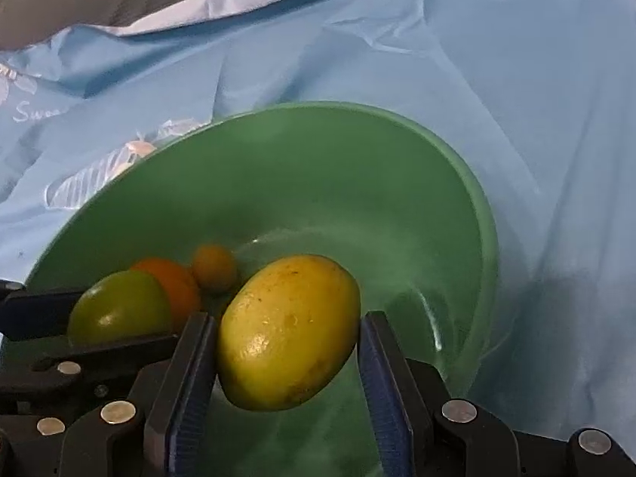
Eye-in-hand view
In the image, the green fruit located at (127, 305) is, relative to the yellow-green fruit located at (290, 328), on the left.
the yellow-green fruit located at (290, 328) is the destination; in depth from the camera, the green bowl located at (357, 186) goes closer
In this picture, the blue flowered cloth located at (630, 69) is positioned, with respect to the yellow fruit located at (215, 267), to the right.
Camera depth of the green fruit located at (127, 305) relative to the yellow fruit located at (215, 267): closer.
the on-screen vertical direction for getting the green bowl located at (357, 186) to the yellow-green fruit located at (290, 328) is down
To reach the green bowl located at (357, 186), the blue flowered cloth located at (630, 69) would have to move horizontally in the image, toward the left.
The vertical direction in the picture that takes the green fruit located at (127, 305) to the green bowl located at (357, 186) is up.
